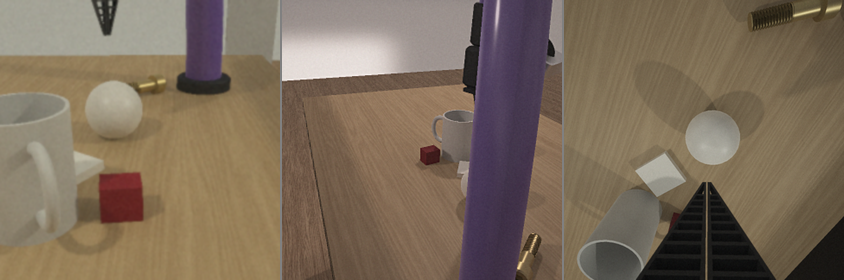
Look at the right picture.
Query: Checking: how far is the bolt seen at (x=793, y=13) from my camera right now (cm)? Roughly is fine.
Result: Approximately 19cm.
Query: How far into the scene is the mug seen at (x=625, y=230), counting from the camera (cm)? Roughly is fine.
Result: About 22cm.
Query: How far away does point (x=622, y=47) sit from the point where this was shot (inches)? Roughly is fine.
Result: 9in, roughly.
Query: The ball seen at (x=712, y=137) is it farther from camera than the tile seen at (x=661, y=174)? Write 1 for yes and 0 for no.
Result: 0
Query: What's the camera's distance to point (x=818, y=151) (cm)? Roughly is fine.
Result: It's roughly 27cm from the lens.
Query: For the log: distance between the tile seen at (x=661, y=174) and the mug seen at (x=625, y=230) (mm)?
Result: Just about 85mm.
